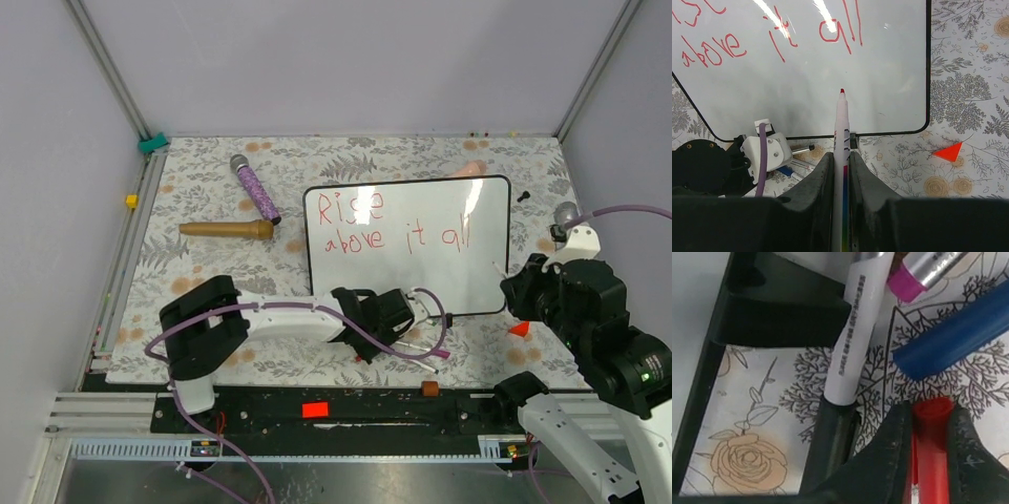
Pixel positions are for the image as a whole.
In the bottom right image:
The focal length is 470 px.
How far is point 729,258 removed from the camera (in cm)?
10.9

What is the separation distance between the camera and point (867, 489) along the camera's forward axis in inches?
3.30

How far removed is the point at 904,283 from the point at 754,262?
1.44 inches

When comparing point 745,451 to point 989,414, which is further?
point 745,451

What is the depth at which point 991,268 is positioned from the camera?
0.400 ft

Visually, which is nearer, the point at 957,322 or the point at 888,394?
the point at 957,322

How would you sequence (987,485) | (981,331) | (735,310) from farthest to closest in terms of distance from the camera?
1. (981,331)
2. (735,310)
3. (987,485)

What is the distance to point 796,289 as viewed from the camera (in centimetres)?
11.2

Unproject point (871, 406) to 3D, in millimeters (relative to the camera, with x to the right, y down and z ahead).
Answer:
(11, 9, 152)

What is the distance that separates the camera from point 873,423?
0.155 metres

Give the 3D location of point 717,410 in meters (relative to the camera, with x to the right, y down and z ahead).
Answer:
(-0.039, 0.010, 0.163)

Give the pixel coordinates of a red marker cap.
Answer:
(934, 462)

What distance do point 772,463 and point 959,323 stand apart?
0.279ft

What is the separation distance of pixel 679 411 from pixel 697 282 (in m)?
0.040

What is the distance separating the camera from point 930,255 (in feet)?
0.377

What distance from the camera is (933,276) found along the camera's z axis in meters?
0.116

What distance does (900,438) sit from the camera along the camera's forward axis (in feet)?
0.367

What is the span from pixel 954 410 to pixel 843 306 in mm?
45
